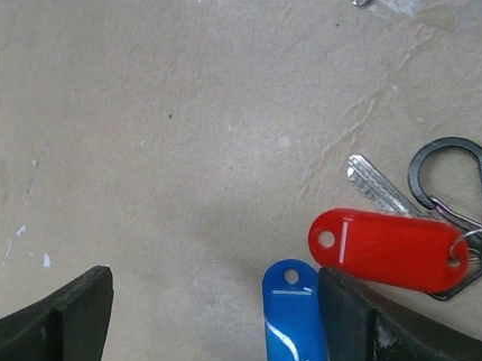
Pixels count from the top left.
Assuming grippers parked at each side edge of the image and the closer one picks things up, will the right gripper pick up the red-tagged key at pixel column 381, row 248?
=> yes
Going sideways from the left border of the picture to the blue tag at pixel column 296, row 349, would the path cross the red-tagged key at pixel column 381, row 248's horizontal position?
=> no
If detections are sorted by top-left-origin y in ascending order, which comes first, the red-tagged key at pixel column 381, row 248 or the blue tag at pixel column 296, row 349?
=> the red-tagged key
